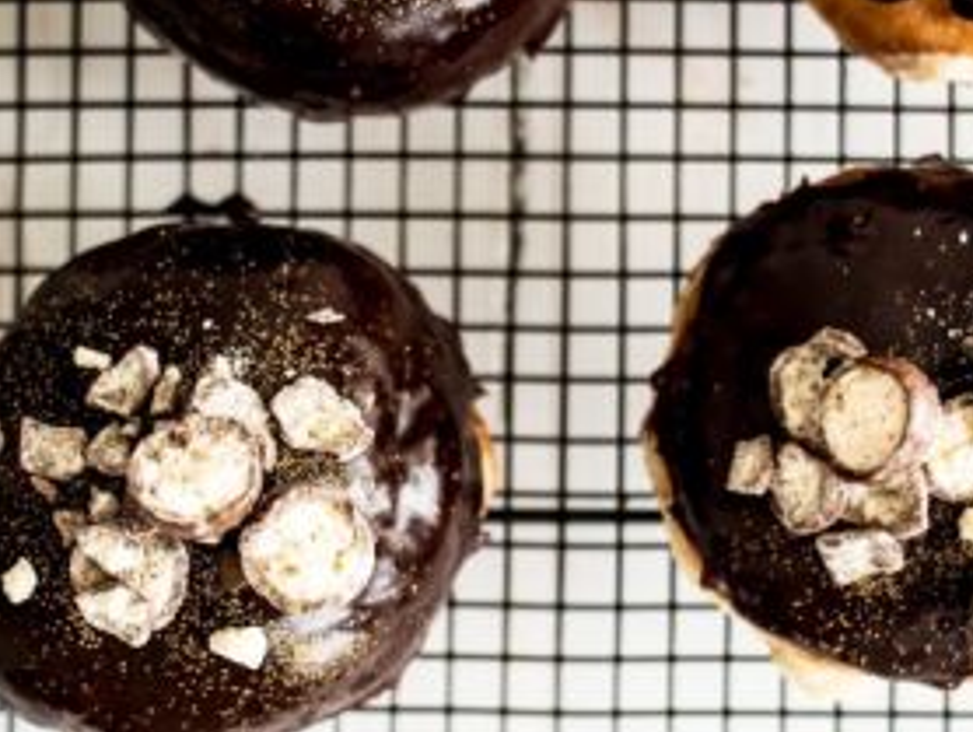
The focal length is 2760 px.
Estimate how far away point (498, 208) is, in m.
0.539
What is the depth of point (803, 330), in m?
0.450
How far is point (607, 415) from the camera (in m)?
0.540
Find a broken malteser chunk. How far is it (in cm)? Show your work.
Position in the image: (197, 478)
Edge pixels: (131, 481), (264, 471)
Apparent size = √((264 − 131)² + (481 − 471)²) = 133 px
Actual size ≈ 2.1 cm
Distance from the camera = focal length × actual size ÷ apparent size = 2760 × 2.1 ÷ 133 = 43.6 cm
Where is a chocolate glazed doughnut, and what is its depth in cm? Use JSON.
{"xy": [925, 432], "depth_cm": 43.2}
